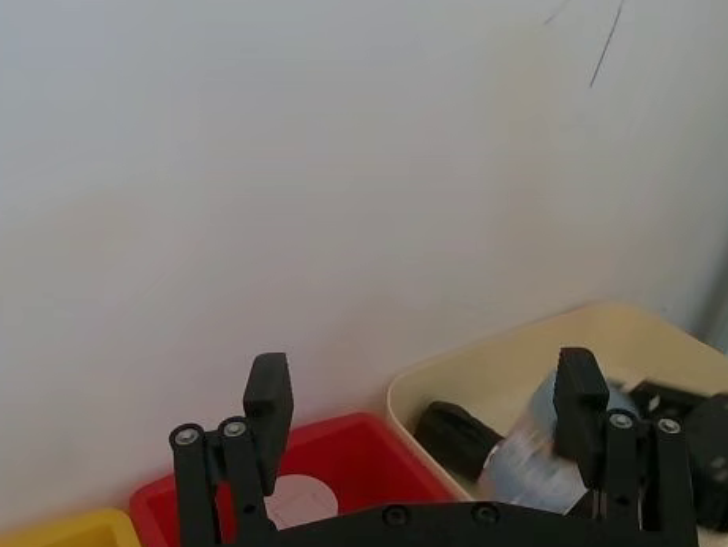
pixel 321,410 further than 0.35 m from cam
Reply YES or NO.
YES.
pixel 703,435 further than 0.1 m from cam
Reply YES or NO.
YES.
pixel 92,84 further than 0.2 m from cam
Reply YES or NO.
YES.
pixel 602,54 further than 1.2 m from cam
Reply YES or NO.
NO.
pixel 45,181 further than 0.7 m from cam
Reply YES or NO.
NO.
